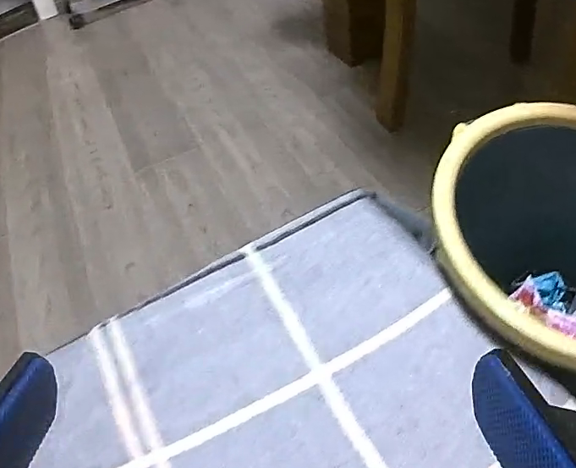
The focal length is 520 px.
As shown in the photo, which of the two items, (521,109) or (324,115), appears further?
(324,115)

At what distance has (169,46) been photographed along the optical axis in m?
1.11

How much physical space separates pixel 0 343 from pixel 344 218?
0.53 meters

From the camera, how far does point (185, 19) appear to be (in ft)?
3.95

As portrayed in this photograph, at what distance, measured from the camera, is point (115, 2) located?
1293 mm

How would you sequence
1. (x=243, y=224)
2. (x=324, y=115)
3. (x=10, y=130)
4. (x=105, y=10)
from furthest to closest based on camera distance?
(x=105, y=10), (x=10, y=130), (x=324, y=115), (x=243, y=224)

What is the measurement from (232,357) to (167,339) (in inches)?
1.92

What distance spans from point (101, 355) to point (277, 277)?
140 millimetres

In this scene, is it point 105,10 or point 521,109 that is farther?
point 105,10

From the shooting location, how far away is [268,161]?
32.19 inches

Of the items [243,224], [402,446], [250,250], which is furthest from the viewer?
[243,224]

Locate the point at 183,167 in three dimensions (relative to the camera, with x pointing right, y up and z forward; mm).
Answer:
(-170, 107, 829)

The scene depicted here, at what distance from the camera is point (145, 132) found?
908 millimetres

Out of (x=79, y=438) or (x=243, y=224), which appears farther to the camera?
(x=243, y=224)

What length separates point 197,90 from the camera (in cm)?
97.6

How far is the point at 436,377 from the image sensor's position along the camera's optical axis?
314 mm

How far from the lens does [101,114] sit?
0.97 meters

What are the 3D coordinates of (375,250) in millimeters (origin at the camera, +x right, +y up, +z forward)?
(65, -13, 384)

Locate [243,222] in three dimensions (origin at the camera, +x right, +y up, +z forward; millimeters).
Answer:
(-63, 17, 736)

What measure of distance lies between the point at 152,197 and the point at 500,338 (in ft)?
1.96

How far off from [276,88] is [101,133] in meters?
0.34

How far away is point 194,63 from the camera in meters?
1.05

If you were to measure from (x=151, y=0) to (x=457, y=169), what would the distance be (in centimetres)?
122.2
